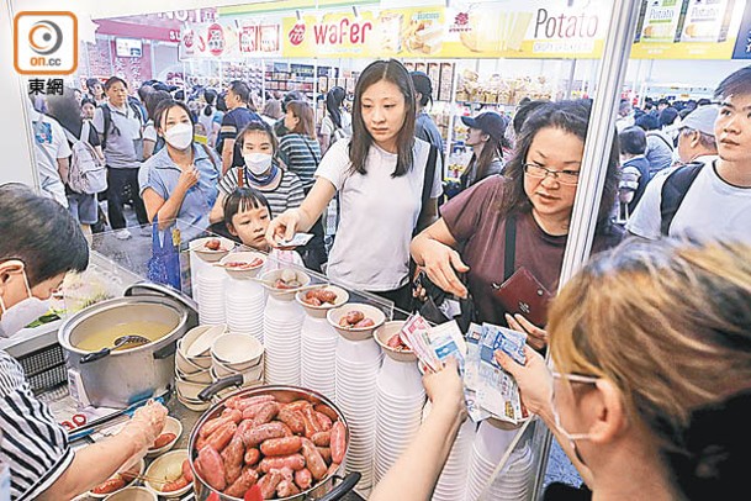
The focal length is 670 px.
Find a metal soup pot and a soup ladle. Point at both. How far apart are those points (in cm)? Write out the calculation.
Metal soup pot: at (126, 362), depth ≈ 201.0 cm
Soup ladle: at (115, 346), depth ≈ 212.9 cm
Offset across the image ≈ 8.6 cm
Depth offset = 212.9 - 201.0 = 11.9 cm
Total distance = sqrt(offset across the image^2 + depth offset^2) = sqrt(8.6^2 + 11.9^2) = 14.7 cm
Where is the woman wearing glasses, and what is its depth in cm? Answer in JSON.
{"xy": [517, 214], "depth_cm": 197.2}
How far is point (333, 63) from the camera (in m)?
2.388
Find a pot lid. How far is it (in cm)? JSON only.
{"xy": [160, 293], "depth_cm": 234.5}
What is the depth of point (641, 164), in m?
1.773
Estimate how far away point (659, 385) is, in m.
1.038
